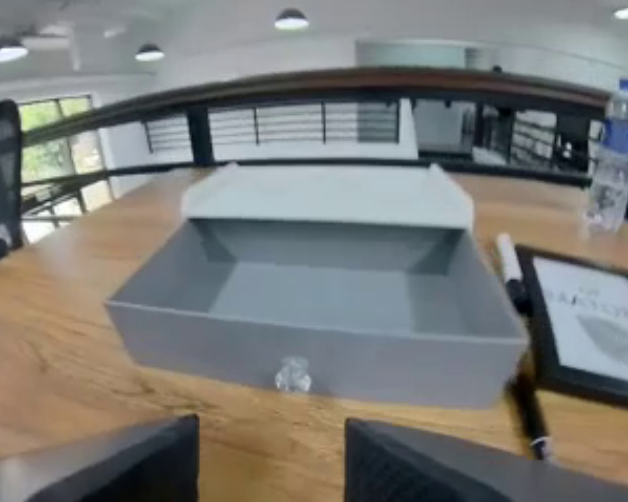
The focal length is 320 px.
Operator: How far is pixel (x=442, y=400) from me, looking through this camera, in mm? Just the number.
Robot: 171
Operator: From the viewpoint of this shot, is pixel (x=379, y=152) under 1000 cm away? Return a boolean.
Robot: true
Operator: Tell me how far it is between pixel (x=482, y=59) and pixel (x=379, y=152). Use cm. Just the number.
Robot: 278.4
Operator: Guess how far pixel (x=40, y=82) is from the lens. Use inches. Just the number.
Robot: 153.3
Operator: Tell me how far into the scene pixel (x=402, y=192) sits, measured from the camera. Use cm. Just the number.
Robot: 29.8
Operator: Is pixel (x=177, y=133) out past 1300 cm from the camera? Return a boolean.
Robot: false
